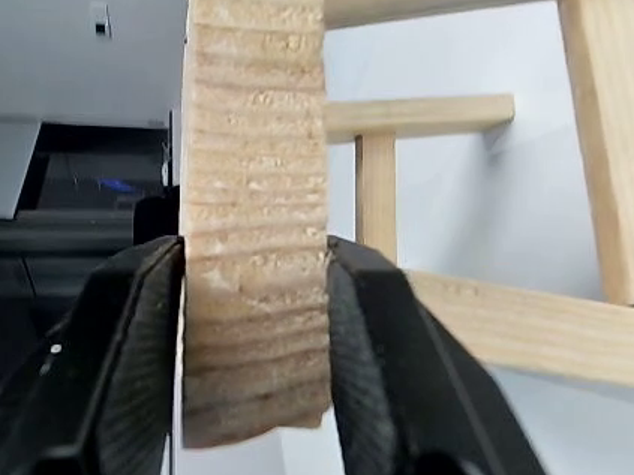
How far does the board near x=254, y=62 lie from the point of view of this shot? roughly 0.095 meters
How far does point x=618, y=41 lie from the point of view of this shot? roughly 0.118 meters
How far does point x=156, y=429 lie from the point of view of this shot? roughly 0.071 meters
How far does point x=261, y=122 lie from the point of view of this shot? roughly 0.094 meters
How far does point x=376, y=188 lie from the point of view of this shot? roughly 0.261 meters
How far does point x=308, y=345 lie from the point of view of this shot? roughly 0.090 meters
